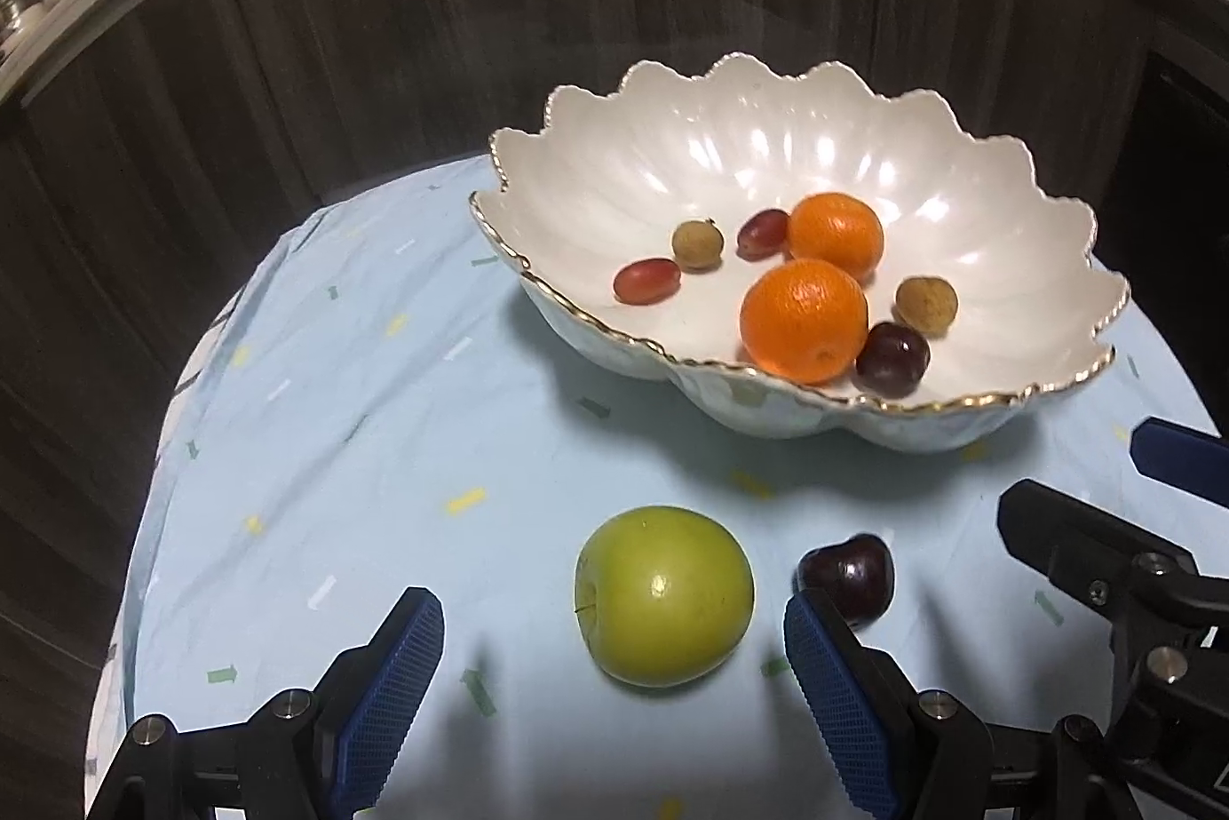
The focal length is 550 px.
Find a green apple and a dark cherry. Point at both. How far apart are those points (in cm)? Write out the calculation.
Green apple: at (665, 597), depth ≈ 12.3 cm
Dark cherry: at (849, 573), depth ≈ 14.2 cm
Offset across the image ≈ 5.5 cm
Depth offset = 14.2 − 12.3 = 1.9 cm
Straight-line distance = √(offset across the image² + depth offset²) = √(5.5² + 1.9²) = 5.8 cm
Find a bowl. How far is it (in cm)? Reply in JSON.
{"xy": [798, 133], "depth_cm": 28.0}
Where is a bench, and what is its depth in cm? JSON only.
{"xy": [336, 471], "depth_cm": 19.7}
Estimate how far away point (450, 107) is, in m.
0.43
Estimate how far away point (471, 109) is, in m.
0.43
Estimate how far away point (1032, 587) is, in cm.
14.7
